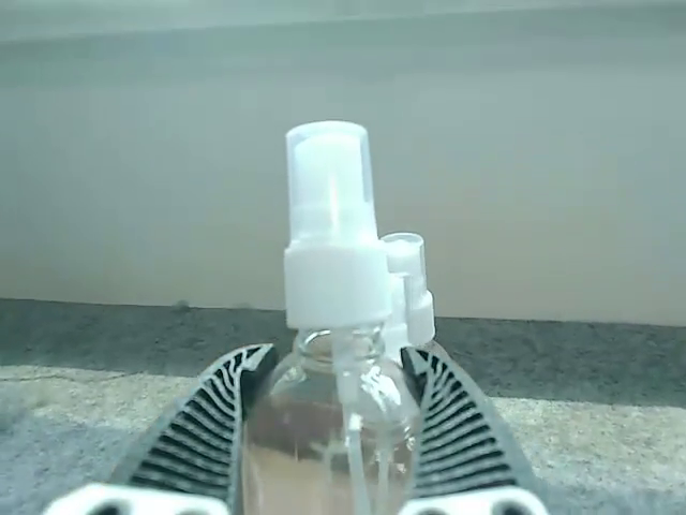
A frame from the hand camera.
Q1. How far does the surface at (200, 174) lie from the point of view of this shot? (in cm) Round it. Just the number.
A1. 42

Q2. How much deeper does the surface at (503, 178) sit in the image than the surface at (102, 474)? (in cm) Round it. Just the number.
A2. 10

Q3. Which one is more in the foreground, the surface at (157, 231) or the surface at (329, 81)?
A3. surface at (329, 81)

